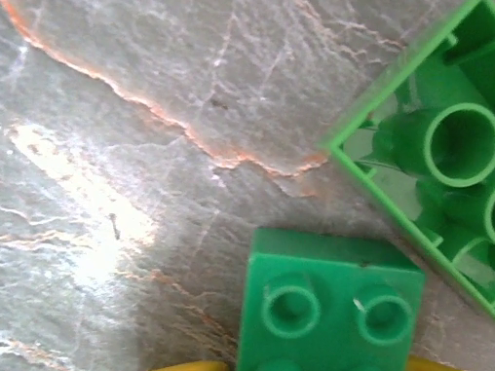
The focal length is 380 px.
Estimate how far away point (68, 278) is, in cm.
8.1
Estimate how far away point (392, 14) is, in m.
0.075
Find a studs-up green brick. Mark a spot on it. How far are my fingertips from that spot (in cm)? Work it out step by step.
Where the fingertips would meet: at (301, 369), depth ≈ 9.3 cm
Studs-up green brick: at (331, 302), depth ≈ 6.9 cm
Ahead = object depth - fingertip depth = 6.9 - 9.3 = -2.4 cm
Right of the fingertips ≈ 0.5 cm
Down from the fingertips ≈ -2.2 cm
Straight-line distance = √(ahead² + right² + down²) = √((-2.4)² + 0.5² + (-2.2)²) = 3.3 cm
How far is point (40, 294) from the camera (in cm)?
8.2
